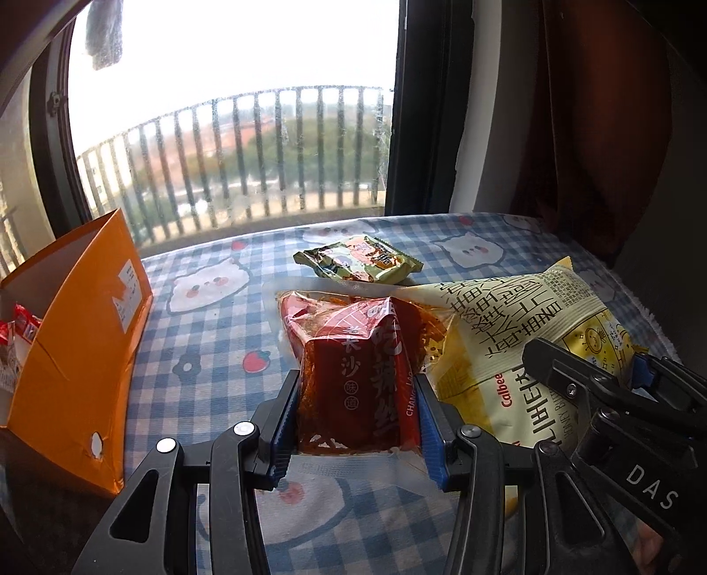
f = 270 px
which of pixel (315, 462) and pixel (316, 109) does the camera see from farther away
Pixel (316, 109)
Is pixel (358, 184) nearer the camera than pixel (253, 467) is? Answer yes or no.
No
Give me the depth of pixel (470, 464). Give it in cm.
Approx. 6.4 centimetres
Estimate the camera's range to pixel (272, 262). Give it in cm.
Approx. 30.1 centimetres
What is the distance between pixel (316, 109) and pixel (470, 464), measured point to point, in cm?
Approx. 56.1 centimetres
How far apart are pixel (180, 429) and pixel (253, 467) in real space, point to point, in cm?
Approx. 14.0 centimetres
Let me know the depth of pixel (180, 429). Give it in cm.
Approx. 15.4 centimetres
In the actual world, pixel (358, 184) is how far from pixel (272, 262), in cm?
Approx. 33.6 centimetres
